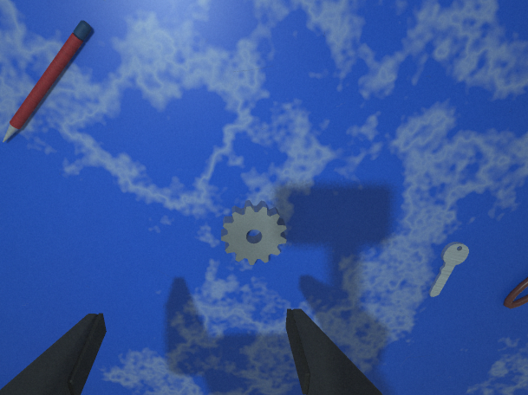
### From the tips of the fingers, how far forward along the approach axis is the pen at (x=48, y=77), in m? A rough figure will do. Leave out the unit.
0.11

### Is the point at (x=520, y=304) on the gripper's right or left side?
right

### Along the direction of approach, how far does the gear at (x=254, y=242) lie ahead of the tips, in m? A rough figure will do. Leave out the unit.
0.10

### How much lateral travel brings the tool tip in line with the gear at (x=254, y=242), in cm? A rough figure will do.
right 4

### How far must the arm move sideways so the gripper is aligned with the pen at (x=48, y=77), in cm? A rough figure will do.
left 9

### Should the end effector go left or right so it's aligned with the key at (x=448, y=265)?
right

